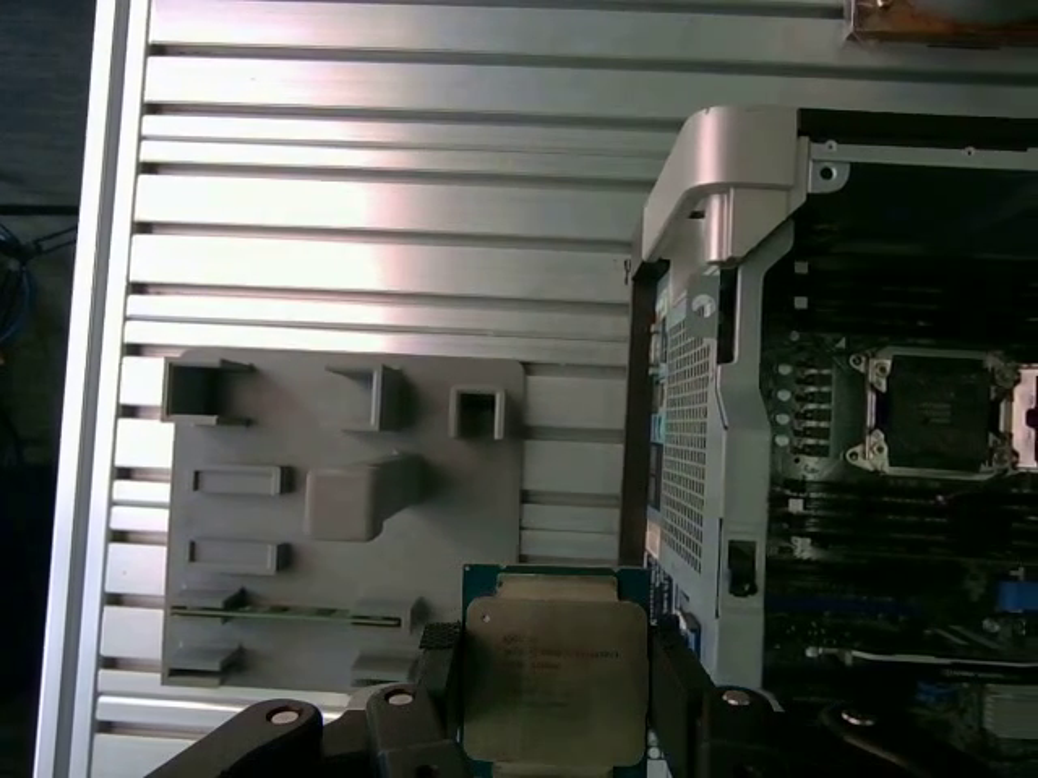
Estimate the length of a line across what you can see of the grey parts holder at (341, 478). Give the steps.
Real size ≈ 21.6 cm
Edges: (171, 515), (518, 528)
Size in pixels = √((518 − 171)² + (528 − 515)²) = 347 px
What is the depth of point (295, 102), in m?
0.418
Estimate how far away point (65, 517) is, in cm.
40.8
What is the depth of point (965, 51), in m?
0.406
